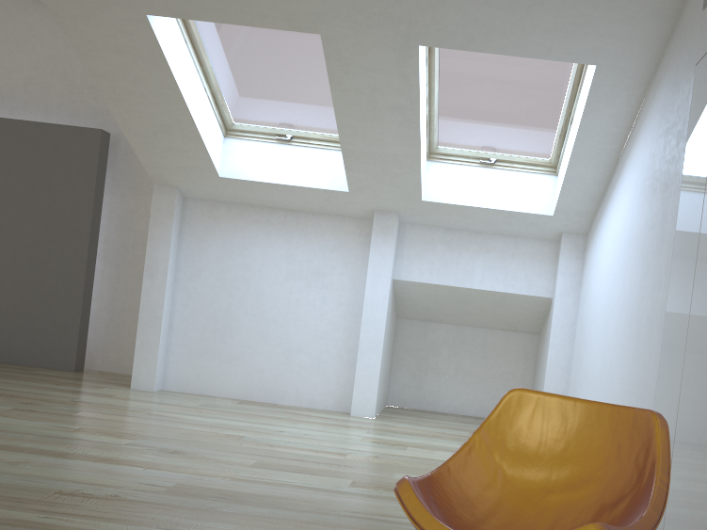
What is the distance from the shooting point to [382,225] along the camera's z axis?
6968 mm

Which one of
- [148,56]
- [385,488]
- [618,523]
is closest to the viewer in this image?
[618,523]

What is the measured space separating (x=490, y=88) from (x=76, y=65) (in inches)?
176

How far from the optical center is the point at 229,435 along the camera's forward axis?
211 inches

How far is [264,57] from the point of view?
19.9 feet

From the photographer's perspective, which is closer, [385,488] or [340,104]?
[385,488]

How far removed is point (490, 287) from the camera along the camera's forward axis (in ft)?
22.9

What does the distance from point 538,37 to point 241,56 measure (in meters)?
2.27

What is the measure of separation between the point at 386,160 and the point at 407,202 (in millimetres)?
618

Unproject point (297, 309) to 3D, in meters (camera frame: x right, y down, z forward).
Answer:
(-0.47, 0.38, 7.19)

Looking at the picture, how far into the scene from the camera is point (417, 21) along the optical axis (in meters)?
4.85

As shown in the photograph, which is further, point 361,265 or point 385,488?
point 361,265

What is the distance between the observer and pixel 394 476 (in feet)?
14.9

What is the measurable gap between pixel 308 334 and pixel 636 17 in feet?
12.5

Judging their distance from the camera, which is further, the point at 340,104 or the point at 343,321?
the point at 343,321

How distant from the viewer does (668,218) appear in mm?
4041

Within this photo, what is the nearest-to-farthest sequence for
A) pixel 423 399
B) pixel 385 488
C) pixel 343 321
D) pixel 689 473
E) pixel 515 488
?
pixel 515 488 < pixel 689 473 < pixel 385 488 < pixel 343 321 < pixel 423 399

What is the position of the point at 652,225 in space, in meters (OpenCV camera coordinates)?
(1.61, -0.22, 4.38)

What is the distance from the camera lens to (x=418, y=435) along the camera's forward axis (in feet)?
20.3

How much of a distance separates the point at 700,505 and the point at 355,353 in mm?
4391

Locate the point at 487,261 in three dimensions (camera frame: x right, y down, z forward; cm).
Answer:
(113, -3, 700)

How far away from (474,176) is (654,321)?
284 centimetres

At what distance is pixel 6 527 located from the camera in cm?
302
